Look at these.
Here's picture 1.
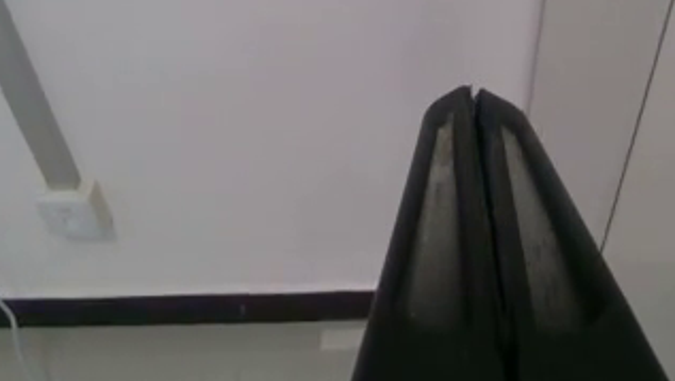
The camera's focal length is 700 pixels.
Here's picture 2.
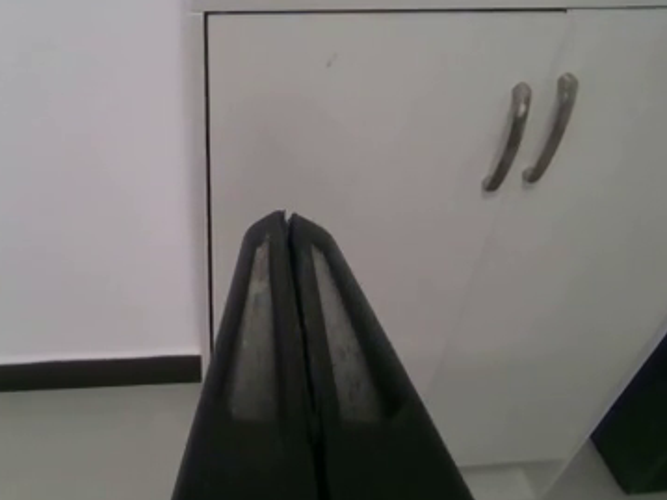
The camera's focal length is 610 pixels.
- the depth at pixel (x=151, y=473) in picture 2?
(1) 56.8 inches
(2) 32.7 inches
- 2
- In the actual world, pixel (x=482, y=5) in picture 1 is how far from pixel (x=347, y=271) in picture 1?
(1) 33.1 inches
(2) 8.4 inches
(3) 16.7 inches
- 3
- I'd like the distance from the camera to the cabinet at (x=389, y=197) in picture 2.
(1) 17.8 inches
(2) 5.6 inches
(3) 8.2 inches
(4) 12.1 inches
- 1
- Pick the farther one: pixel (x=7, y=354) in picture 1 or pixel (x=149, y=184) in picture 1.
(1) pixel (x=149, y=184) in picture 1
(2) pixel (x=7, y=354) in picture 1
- 2
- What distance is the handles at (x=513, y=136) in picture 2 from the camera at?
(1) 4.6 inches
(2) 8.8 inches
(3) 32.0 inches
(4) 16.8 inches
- 4
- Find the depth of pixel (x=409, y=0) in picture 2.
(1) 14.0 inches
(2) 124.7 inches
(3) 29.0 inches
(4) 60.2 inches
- 1
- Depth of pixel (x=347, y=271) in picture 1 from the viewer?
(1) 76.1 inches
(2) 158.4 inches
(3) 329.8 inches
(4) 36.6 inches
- 4
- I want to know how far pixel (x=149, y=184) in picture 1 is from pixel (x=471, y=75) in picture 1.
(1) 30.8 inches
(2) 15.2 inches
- 2
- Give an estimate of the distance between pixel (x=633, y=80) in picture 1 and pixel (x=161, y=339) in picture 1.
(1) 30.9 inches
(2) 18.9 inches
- 1
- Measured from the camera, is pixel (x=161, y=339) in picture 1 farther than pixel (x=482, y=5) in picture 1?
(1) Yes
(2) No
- 1
